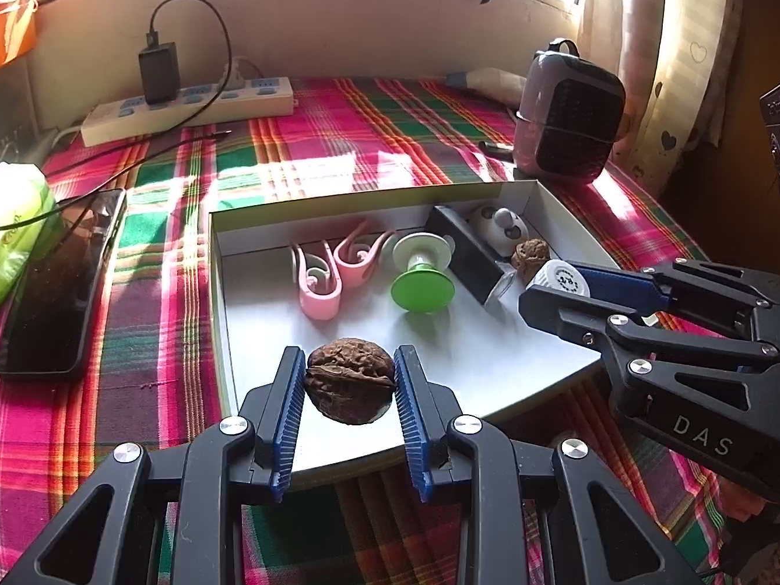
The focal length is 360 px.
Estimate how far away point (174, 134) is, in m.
0.33
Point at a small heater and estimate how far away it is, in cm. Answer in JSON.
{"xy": [571, 125], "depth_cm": 27.3}
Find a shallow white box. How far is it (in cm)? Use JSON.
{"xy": [255, 218], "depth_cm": 20.2}
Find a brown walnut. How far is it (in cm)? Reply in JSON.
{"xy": [348, 382], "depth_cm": 10.5}
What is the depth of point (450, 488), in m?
0.06
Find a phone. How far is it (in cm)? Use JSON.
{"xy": [62, 282], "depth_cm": 17.8}
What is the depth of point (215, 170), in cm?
28.5
